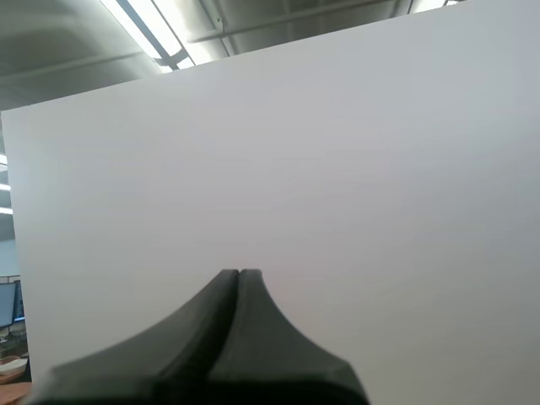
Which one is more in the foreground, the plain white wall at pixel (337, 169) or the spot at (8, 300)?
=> the plain white wall at pixel (337, 169)
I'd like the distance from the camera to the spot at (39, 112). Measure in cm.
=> 65.2 cm
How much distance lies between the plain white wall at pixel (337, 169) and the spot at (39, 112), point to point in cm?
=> 60.3 cm
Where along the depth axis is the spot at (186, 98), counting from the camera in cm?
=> 58.4 cm
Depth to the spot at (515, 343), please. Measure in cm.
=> 43.7 cm
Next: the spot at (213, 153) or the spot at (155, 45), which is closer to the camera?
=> the spot at (213, 153)
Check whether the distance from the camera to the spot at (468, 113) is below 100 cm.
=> yes
